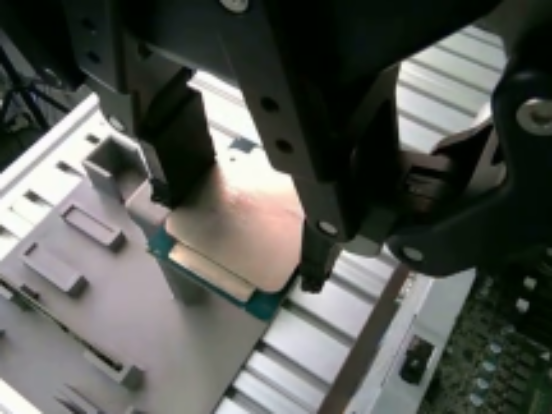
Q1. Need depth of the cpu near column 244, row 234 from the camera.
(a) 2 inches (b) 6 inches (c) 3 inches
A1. b

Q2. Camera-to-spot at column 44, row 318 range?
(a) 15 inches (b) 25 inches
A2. a

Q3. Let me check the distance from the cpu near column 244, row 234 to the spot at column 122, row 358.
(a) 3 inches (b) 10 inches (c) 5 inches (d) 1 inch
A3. b

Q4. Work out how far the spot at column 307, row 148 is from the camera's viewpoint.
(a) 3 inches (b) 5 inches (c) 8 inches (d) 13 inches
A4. a

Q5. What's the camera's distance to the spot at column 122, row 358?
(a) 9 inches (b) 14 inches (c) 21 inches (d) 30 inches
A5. b

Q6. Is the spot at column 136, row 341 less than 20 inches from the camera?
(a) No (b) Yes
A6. b

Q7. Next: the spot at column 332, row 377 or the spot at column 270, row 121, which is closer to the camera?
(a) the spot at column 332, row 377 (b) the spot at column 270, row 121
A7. b

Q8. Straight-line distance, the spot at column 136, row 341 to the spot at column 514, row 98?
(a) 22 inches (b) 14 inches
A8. b

